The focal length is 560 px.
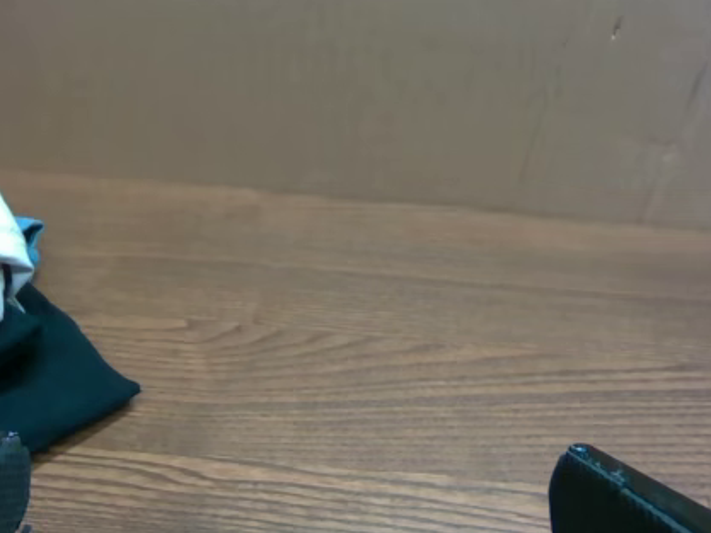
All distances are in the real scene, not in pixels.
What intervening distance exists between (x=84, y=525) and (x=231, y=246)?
28.5 cm

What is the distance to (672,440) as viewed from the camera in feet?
1.175

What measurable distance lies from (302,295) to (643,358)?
0.258 meters

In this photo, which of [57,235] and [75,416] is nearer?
[75,416]

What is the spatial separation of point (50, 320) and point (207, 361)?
3.94 inches

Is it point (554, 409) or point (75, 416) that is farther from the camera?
point (554, 409)

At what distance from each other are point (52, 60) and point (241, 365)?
397mm

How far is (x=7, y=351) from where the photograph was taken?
0.261 meters

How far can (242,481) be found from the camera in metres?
0.282

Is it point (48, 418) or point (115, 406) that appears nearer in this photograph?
point (48, 418)

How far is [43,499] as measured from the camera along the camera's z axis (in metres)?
0.252

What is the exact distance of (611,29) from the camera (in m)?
0.562

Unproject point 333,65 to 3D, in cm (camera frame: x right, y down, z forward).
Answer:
(-2.3, -20.1, 55.5)

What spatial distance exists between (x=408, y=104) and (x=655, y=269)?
0.288 m

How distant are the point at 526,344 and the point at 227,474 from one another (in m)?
0.243

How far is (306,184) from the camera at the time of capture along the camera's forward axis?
61.4 cm

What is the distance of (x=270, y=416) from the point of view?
0.324 m

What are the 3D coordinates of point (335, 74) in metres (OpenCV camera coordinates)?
(-0.022, -0.194, 0.560)

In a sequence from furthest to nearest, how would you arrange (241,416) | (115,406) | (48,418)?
(241,416) > (115,406) > (48,418)

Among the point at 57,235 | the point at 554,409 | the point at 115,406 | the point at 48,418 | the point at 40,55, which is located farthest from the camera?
the point at 40,55

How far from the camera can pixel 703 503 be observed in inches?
12.56

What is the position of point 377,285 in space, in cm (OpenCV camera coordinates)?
(1.7, 1.6, 46.8)

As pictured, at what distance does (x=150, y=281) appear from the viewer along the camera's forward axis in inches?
16.81
